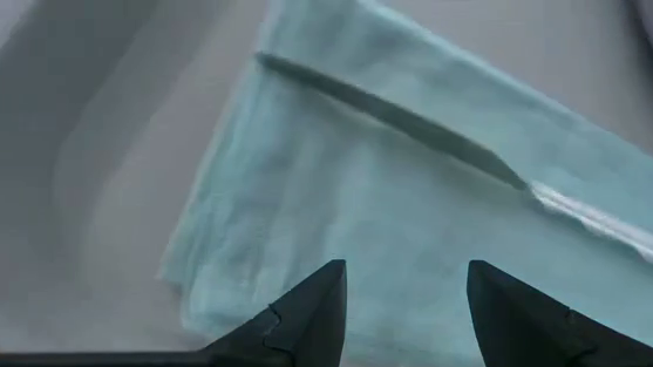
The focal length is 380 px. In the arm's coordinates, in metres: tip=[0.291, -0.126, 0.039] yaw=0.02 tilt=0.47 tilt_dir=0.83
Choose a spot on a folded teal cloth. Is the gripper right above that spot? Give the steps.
Folded teal cloth: at (387, 211)
Going straight down, the gripper lands at: (378, 265)
Offset right in the image ~ 0.003 m
Offset up in the image ~ 0.020 m
Image right, in the arm's axes = (cos(yaw), sin(yaw)) = (cos(0.02), sin(0.02)) = (1.000, 0.020)
Image up, in the arm's axes = (-sin(yaw), cos(yaw)) = (-0.020, 1.000)
Move = offset right * image right + offset up * image up = 0.003 * (1.000, 0.020) + 0.020 * (-0.020, 1.000) = (0.003, 0.020) m
Goal = tip + move = (0.291, -0.126) + (0.003, 0.020) = (0.294, -0.106) m
Distance to move = sqrt(0.003**2 + 0.020**2) = 0.02022 m
Lined up (within 0.02 m)? 0.02022 >= 0.02, so no
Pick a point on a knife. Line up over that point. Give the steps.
Knife: at (469, 145)
Going straight down, the gripper lands at: (378, 265)
Offset right in the image ~ 0.038 m
Offset up in the image ~ 0.045 m
Image right, in the arm's axes = (cos(yaw), sin(yaw)) = (cos(0.02), sin(0.02)) = (1.000, 0.020)
Image up, in the arm's axes = (-sin(yaw), cos(yaw)) = (-0.020, 1.000)
Move = offset right * image right + offset up * image up = 0.038 * (1.000, 0.020) + 0.045 * (-0.020, 1.000) = (0.037, 0.046) m
Goal = tip + move = (0.291, -0.126) + (0.037, 0.046) = (0.328, -0.080) m
Distance to move = sqrt(0.037**2 + 0.046**2) = 0.059 m
Lined up to begin with (within 0.02 m)? 0.059 >= 0.02, so no
